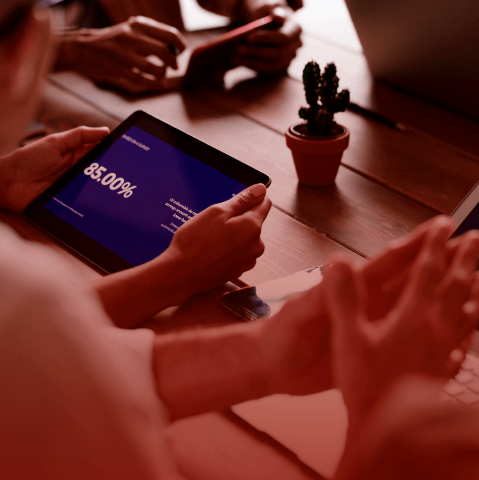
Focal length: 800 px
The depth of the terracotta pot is 980 mm.
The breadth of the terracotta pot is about 71 mm.
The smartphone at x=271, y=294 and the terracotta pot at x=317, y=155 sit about 232 mm from each other.
